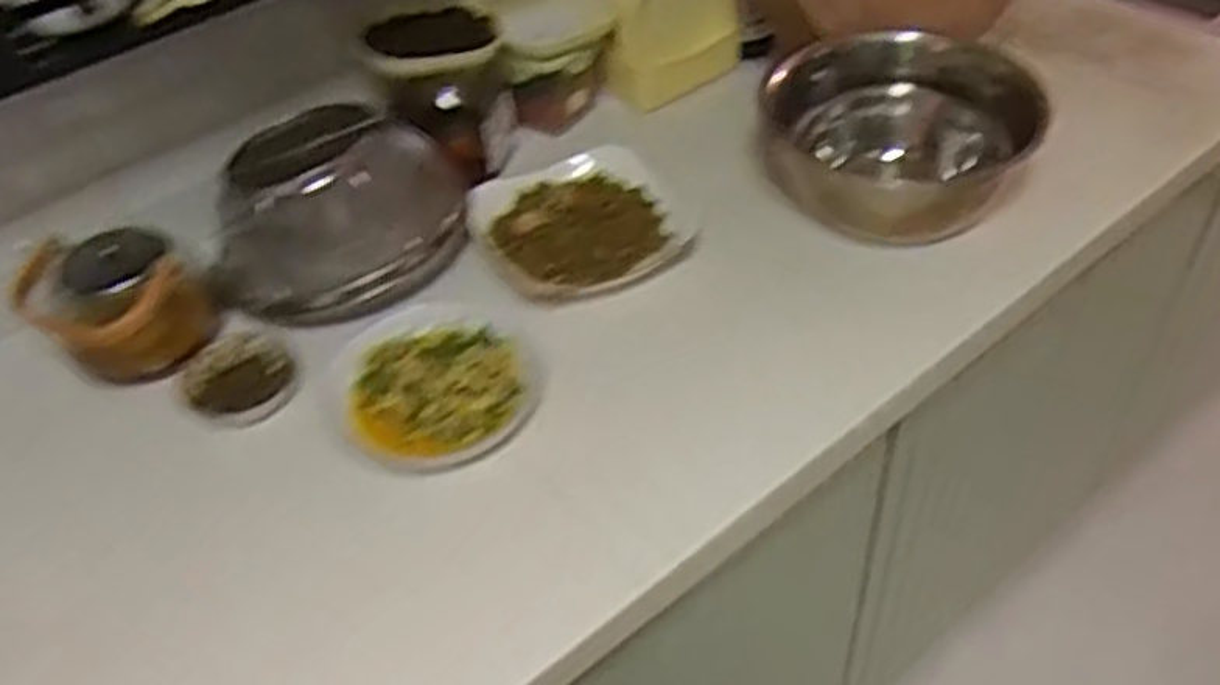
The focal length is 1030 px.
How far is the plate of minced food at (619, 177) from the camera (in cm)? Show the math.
Opposite edges: (486, 257), (676, 196)
Real size ≈ 18.7 cm
Apparent size = √((676 - 486)² + (257 - 196)²) = 200 px
Distance = focal length × real size / apparent size = 1030 × 18.7 / 200 = 96.3 cm
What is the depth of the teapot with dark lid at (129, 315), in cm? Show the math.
Opposite edges: (10, 307), (220, 308)
Real size ≈ 18.2 cm
Apparent size = √((220 - 10)² + (308 - 307)²) = 210 px
Distance = focal length × real size / apparent size = 1030 × 18.2 / 210 = 89.3 cm
